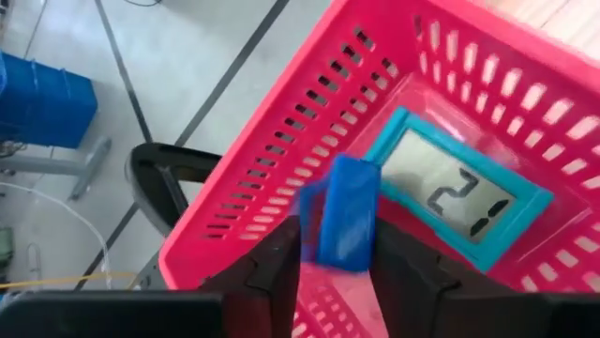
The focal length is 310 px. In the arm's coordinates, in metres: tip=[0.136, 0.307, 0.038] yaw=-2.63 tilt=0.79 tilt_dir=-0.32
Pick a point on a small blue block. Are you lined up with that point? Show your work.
Small blue block: pixel (346, 215)
Going straight down, the gripper lands at: (330, 225)
Gap right in the picture ≈ 0.013 m
Gap up in the picture ≈ 0.002 m
Picture right, in the arm's axes = (cos(yaw), sin(yaw)) = (cos(-2.63), sin(-2.63)) = (-0.872, -0.490)
Picture up, in the arm's axes = (-sin(yaw), cos(yaw)) = (0.490, -0.872)
Move = gap right * picture right + gap up * picture up = 0.013 * (-0.872, -0.490) + 0.002 * (0.490, -0.872) = (-0.010, -0.008) m
New position = tip + move = (0.136, 0.307) + (-0.010, -0.008) = (0.126, 0.299) m
Distance to move = sqrt((-0.010)^2 + (-0.008)^2) = 0.013 m
Lined up (within 0.02 m)? 0.013 < 0.02, so yes
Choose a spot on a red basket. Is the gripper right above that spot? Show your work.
Red basket: pixel (280, 178)
Going straight down, the gripper lands at: (330, 225)
Gap right in the picture ≈ -0.029 m
Gap up in the picture ≈ 0.021 m
Picture right, in the arm's axes = (cos(yaw), sin(yaw)) = (cos(-2.63), sin(-2.63)) = (-0.872, -0.490)
Picture up, in the arm's axes = (-sin(yaw), cos(yaw)) = (0.490, -0.872)
Move = gap right * picture right + gap up * picture up = -0.029 * (-0.872, -0.490) + 0.021 * (0.490, -0.872) = (0.036, -0.004) m
New position = tip + move = (0.136, 0.307) + (0.036, -0.004) = (0.172, 0.303) m
Distance to move = sqrt(0.036^2 + (-0.004)^2) = 0.036 m
Lined up (within 0.02 m)? 0.036 >= 0.02, so no
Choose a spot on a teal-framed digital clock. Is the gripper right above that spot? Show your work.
Teal-framed digital clock: pixel (460, 188)
Going straight down, the gripper lands at: (330, 225)
Gap right in the picture ≈ 0.040 m
Gap up in the picture ≈ 0.014 m
Picture right, in the arm's axes = (cos(yaw), sin(yaw)) = (cos(-2.63), sin(-2.63)) = (-0.872, -0.490)
Picture up, in the arm's axes = (-sin(yaw), cos(yaw)) = (0.490, -0.872)
Move = gap right * picture right + gap up * picture up = 0.040 * (-0.872, -0.490) + 0.014 * (0.490, -0.872) = (-0.028, -0.032) m
New position = tip + move = (0.136, 0.307) + (-0.028, -0.032) = (0.108, 0.275) m
Distance to move = sqrt((-0.028)^2 + (-0.032)^2) = 0.043 m
Lined up (within 0.02 m)? 0.043 >= 0.02, so no
